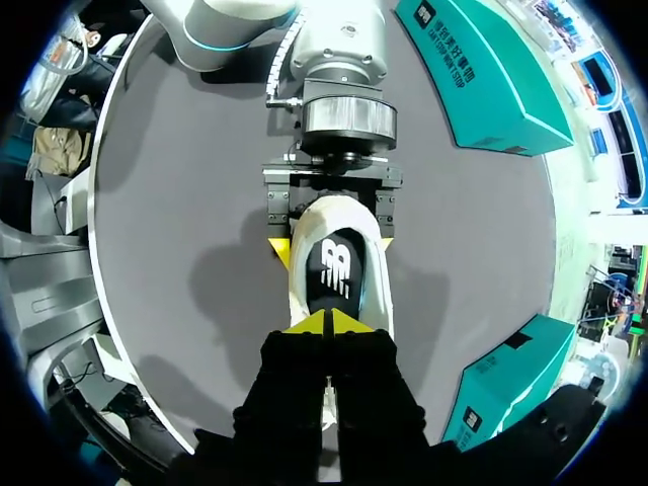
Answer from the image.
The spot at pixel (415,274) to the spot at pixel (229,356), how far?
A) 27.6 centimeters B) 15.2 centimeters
A) 27.6 centimeters

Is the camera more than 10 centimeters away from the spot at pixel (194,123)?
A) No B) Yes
B) Yes

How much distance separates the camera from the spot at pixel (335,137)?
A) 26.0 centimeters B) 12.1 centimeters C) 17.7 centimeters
B) 12.1 centimeters

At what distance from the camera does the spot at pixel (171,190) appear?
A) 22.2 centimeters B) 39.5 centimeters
A) 22.2 centimeters

